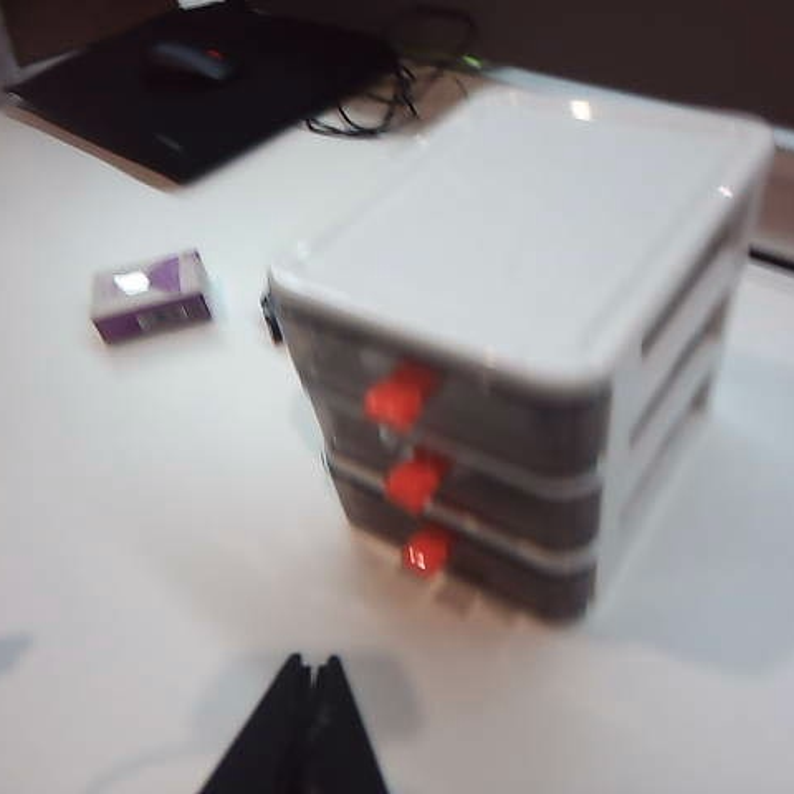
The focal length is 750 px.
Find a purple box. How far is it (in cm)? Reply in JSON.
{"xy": [139, 298], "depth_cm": 49.7}
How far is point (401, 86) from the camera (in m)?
0.73
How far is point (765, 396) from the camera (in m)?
0.40
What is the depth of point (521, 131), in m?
0.32
